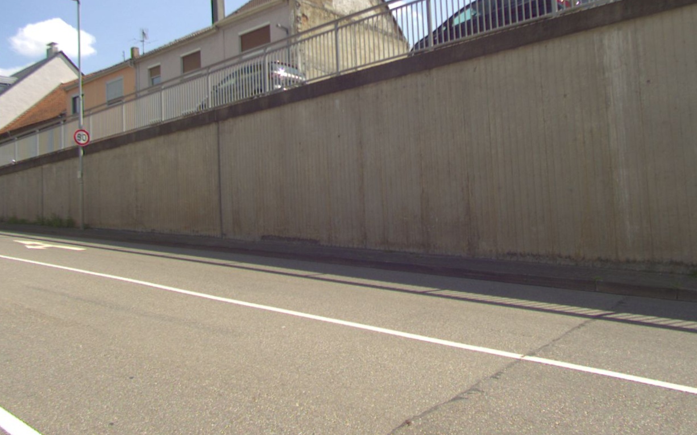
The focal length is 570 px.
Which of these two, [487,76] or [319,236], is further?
[319,236]

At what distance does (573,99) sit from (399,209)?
3.88 meters

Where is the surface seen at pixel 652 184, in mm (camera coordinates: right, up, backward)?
(4510, 487, -8463)

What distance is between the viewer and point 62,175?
21.8 meters

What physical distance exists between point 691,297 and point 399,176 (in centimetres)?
555

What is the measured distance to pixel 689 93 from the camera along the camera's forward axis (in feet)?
26.6

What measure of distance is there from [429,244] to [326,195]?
2872mm

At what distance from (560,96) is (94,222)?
16731 mm

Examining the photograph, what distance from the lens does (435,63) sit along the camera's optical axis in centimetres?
1067

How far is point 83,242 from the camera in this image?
18.2m

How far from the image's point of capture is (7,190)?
1007 inches

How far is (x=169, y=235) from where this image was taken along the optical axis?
16.9 m

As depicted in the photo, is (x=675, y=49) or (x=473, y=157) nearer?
(x=675, y=49)

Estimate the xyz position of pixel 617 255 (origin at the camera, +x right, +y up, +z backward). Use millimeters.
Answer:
(4124, -558, -8795)

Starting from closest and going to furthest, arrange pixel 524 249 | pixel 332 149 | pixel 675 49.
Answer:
pixel 675 49, pixel 524 249, pixel 332 149

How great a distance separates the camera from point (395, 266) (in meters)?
10.3

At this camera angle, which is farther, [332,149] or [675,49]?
[332,149]

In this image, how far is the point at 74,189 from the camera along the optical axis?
69.2 feet

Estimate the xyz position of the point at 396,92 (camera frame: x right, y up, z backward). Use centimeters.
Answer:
(97, 249, -1141)

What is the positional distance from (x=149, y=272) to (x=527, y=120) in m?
7.61

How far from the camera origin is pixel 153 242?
16598mm

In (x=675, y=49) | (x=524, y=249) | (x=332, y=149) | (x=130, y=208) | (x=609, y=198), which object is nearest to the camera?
(x=675, y=49)

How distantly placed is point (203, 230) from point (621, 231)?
1081 cm
